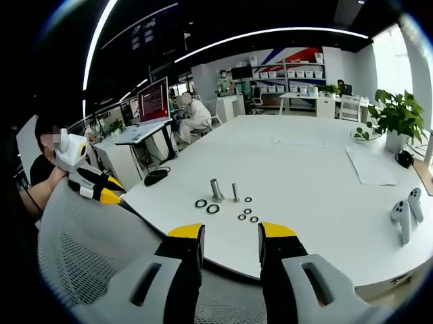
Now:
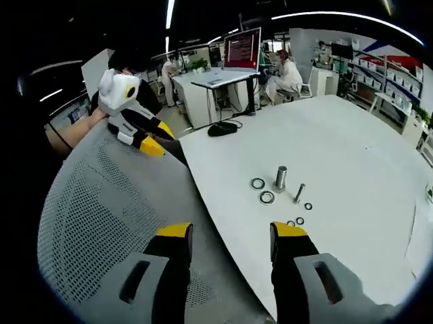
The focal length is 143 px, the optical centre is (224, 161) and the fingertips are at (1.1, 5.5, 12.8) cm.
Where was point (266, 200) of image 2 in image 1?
[213, 211]
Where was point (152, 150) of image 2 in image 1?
[110, 199]
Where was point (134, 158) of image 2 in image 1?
[96, 211]
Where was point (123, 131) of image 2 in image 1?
[84, 186]
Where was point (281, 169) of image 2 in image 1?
[212, 181]
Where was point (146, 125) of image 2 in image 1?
[98, 181]
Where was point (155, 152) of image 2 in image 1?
[113, 201]
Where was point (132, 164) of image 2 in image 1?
[96, 216]
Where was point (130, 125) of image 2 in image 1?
[87, 181]
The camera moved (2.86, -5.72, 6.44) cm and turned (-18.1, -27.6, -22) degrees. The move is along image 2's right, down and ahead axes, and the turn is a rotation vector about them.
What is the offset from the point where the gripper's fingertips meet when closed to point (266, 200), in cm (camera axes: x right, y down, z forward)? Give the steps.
Match in image 1: (213, 211)
Lens distortion: small
Corrected for the turn = (213, 211) rotated by (18.1, 27.6, 22) degrees = (273, 171)
Shift in y = 171 - 200 = -29 px
Pixels from centre = 171 - 161 = 10 px
Depth = (focal length * move down - pixels from centre * move ahead) / shift = (143 * (-5.72) - 10 * 6.44) / (-29) = (-817.96 - 64.4) / (-29) = -882.36 / (-29) = 30.4 cm
Right of the camera ~ 9.3 cm
Down from the camera ~ 8.7 cm
Offset = (right, down, depth) - fingertips = (9.3, 8.7, 30.4) - (1.1, 5.5, 12.8) = (8.2, 3.2, 17.6) cm
Would the fingertips close on that exact spot? no
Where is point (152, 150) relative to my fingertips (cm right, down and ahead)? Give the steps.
Match in image 1: (110, 199)
Lens distortion: too large to triangulate
Depth ~ 23.8 cm
Right of the camera ~ -13.2 cm
Down from the camera ~ -2.1 cm
Offset = (right, down, depth) - fingertips = (-13.2, -2.1, 23.8) - (1.1, 5.5, 12.8) = (-14.3, -7.6, 11.0) cm
Would the fingertips close on that exact spot? no
